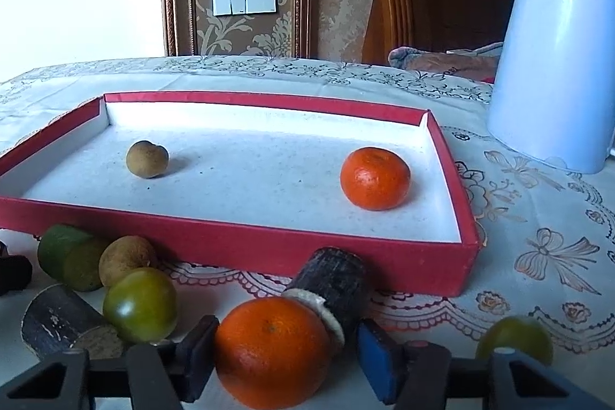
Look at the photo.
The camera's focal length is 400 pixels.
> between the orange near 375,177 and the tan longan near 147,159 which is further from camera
the tan longan
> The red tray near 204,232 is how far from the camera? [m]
0.184 m
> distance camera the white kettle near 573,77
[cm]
28.3 cm
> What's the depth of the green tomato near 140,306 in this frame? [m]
0.149 m
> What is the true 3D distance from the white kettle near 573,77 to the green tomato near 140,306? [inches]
15.4 in
